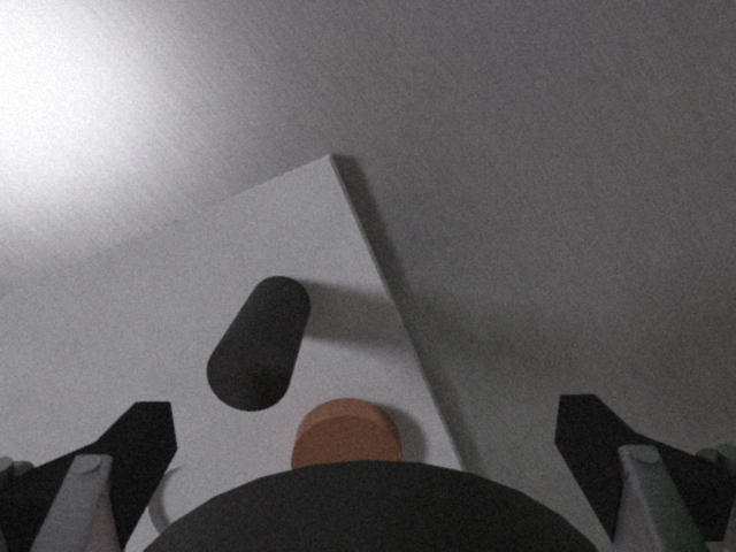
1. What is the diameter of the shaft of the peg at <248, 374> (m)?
0.022 m.
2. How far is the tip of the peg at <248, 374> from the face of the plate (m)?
0.053 m.
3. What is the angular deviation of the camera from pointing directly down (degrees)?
17 deg.
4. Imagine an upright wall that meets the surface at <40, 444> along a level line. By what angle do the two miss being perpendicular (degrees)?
0 deg.
